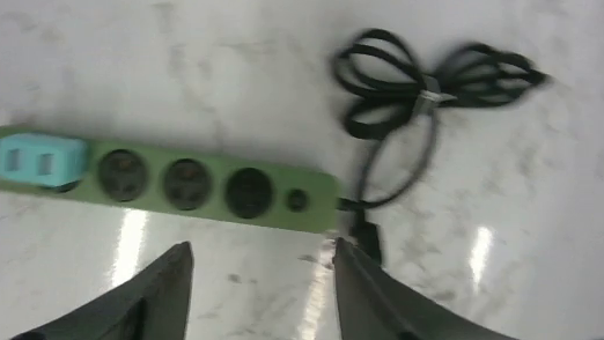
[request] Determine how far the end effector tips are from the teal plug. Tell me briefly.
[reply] The gap is 0.179 m.
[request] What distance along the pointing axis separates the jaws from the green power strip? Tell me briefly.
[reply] Still 0.131 m.
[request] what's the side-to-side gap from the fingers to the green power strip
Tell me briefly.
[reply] Looks like 0.091 m left.
